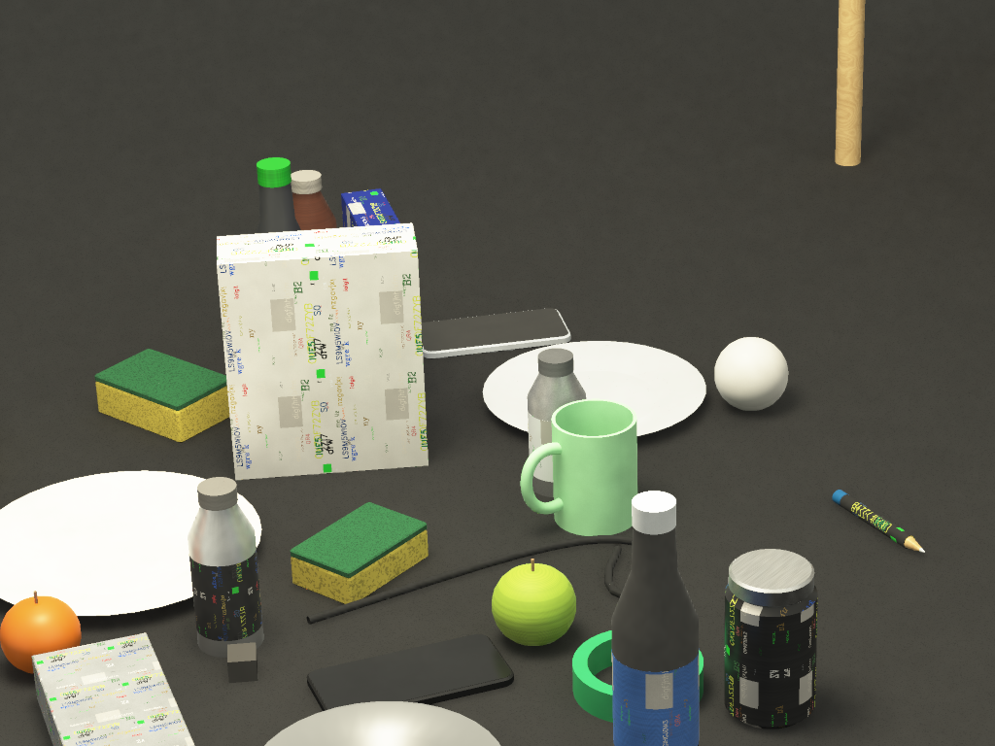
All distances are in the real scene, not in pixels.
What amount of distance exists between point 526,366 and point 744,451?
9.78 inches

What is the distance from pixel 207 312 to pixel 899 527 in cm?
79.1

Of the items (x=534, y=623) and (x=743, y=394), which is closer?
(x=534, y=623)

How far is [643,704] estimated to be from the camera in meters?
1.82

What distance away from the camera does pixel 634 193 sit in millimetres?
2878

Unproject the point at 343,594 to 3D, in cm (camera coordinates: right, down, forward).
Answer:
(-12.3, 17.7, 211.9)

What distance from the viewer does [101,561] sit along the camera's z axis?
7.190ft

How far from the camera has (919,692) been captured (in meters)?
1.98

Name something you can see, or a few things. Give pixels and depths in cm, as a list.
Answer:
- block (242, 662): 202.0 cm
- marker (875, 521): 219.8 cm

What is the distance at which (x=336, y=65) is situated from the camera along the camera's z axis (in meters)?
3.28

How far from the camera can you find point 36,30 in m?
3.44

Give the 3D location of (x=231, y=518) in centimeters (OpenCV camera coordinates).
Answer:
(-20.2, 11.0, 202.1)

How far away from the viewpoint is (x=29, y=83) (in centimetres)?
326.4

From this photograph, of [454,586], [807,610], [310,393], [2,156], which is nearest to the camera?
[807,610]

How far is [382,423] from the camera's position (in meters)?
2.31

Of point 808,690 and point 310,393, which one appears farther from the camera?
point 310,393

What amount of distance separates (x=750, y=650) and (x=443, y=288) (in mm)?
841

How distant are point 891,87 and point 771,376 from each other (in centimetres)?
87.8
